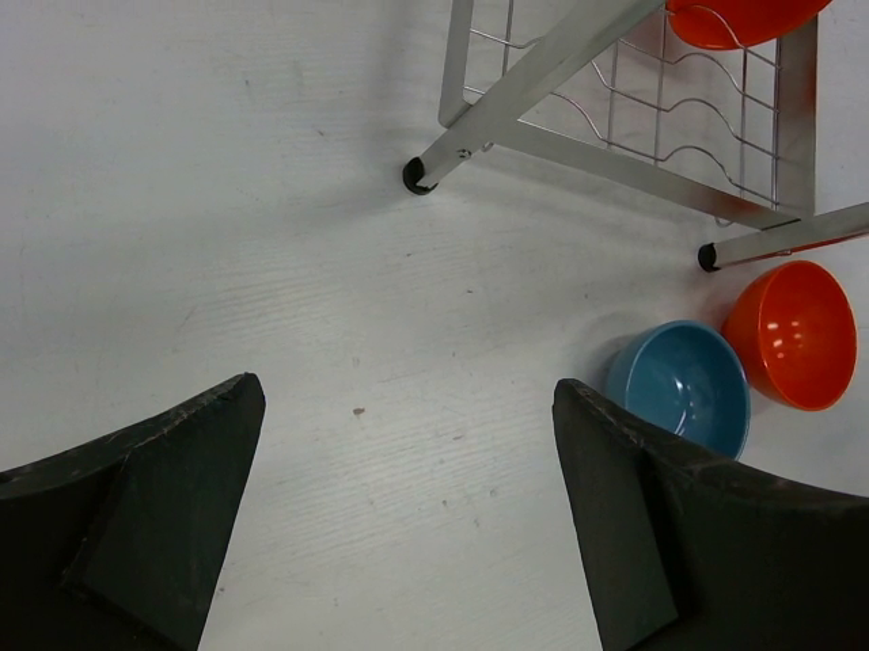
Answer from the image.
- How much left-right adjustment before the fingers are lined up with the orange bowl at (789, 326), in cm? Answer in a sentence.
- It comes to 30.0 centimetres right.
- distance from camera to the orange bowl at (789, 326), in cm? Answer in a sentence.
- That's 42.8 centimetres.
- How far to the left or right of where the gripper is pointing is the dish rack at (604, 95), in cm? Tell me briefly.
- 14.1 centimetres right, approximately.
- Are the gripper fingertips closer than 60 centimetres to the blue bowl at (676, 379)?
- Yes.
- Is the gripper going to be short of the dish rack even after moving 17 centimetres in the direction it points?
- Yes.
